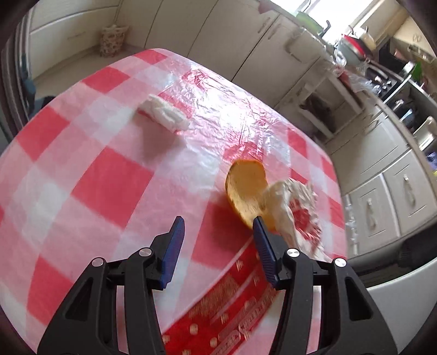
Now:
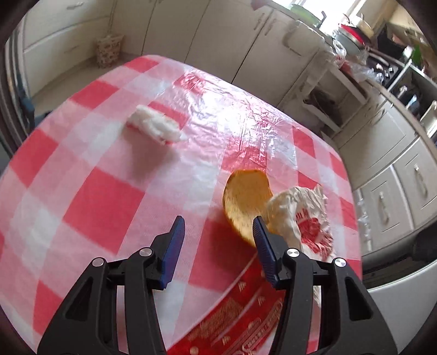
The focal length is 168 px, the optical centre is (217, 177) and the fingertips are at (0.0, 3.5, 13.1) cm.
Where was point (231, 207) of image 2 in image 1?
[232, 191]
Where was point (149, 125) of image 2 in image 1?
[162, 112]
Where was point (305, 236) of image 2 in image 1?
[296, 224]
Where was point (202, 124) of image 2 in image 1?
[207, 117]
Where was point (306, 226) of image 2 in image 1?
[297, 215]
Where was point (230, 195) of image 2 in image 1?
[231, 181]
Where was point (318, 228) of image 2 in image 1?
[308, 219]
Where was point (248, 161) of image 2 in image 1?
[247, 155]
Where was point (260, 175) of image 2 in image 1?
[258, 166]
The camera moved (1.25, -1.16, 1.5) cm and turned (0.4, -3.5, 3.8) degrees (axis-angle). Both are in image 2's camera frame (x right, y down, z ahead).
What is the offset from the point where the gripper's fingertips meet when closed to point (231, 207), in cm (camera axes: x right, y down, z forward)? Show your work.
Match in image 1: (232, 191)
Lens distortion: small
With the camera's turn undone = (232, 191) rotated by (-0.4, 3.5, -3.8) degrees = (243, 191)
Parallax in y = 191 - 207 = -16 px
Pixels from centre = 191 - 177 = 14 px
Depth = (focal length · move down - pixels from centre · move ahead) / parallax = (168 · (-1.16) - 14 · 1.5) / (-16) = (-194.88 - 21) / (-16) = -215.88 / (-16) = 13.5 cm
Right of the camera = (x - centre x) · depth / focal length = (231 - 217) · 13.5 / 168 = 1.1 cm
Down from the camera = (y - centre y) · depth / focal length = (207 - 177) · 13.5 / 168 = 2.4 cm
Offset = (right, down, depth) - fingertips = (1.1, 2.4, 13.5) - (0.0, 3.5, 13.1) = (1.1, -1.1, 0.4) cm
Between the fingers? maybe
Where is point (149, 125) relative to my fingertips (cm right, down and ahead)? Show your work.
Match in image 1: (162, 112)
Lens distortion: small
With the camera's turn undone = (162, 112) rotated by (-0.4, 3.5, -3.8) degrees = (169, 118)
Parallax in x = 169 - 149 = 20 px
Pixels from centre = 169 - 217 = -48 px
Depth = (focal length · move right - pixels from centre · move ahead) / parallax = (168 · 1.25 - (-48) · 1.5) / 20 = (210 - (-72)) / 20 = 282 / 20 = 14.1 cm
Right of the camera ≈ -6.2 cm
Down from the camera ≈ -4.8 cm
Offset = (right, down, depth) - fingertips = (-6.2, -4.8, 14.1) - (0.0, 3.5, 13.1) = (-6.2, -8.3, 1.0) cm
Between the fingers? no
